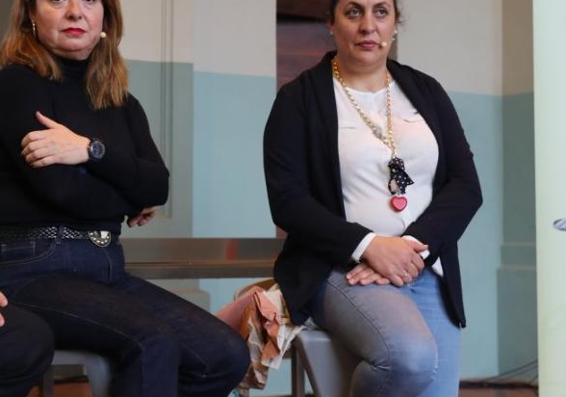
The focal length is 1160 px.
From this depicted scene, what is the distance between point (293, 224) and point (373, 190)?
21 cm

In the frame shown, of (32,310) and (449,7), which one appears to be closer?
(32,310)

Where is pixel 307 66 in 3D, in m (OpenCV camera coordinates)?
(0.14, -0.73, 6.45)

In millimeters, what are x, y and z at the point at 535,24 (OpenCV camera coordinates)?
(791, -545, 3656)

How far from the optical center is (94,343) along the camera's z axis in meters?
2.25

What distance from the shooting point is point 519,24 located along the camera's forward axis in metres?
6.80

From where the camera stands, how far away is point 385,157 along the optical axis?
2640 mm

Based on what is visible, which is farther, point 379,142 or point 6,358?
point 379,142

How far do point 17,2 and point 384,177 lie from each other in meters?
0.92

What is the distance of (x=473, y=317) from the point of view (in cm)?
673

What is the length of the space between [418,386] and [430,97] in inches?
28.7

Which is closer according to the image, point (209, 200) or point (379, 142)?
point (379, 142)

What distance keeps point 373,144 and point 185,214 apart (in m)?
2.87

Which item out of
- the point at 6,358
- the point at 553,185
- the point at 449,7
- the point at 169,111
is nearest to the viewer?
the point at 6,358

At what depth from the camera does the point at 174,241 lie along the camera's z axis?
11.7 feet

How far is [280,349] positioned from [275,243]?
139cm

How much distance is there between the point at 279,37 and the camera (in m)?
6.36

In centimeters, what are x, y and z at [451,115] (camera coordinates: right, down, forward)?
(40, -20, 280)

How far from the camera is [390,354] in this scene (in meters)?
2.37

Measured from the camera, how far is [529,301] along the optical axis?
669 cm

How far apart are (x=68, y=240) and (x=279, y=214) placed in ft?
1.58

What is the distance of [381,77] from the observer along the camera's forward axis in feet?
9.13

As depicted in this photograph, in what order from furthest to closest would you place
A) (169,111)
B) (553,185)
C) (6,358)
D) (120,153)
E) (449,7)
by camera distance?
(449,7)
(169,111)
(553,185)
(120,153)
(6,358)
